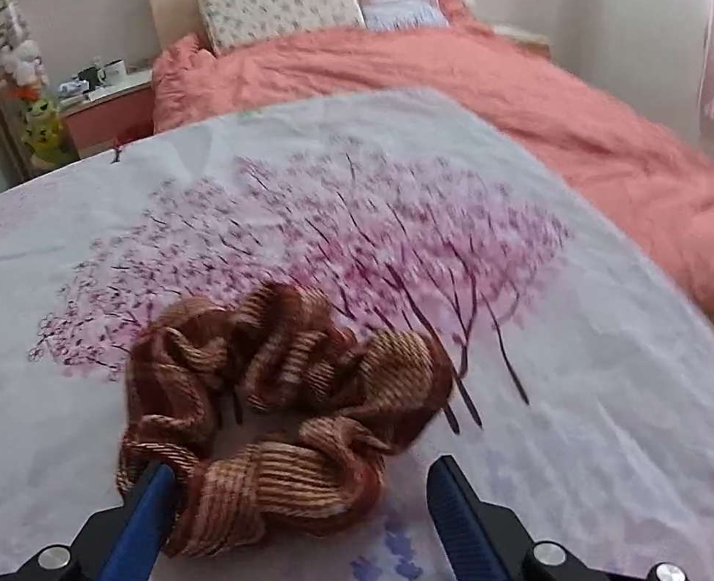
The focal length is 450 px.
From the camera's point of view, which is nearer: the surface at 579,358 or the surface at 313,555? The surface at 313,555
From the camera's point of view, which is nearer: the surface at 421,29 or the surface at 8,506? The surface at 8,506
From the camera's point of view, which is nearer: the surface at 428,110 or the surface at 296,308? The surface at 296,308
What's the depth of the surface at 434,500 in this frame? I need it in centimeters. Around 11 cm
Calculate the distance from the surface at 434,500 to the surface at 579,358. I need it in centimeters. Around 8 cm
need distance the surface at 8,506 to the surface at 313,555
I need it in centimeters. Around 11 cm
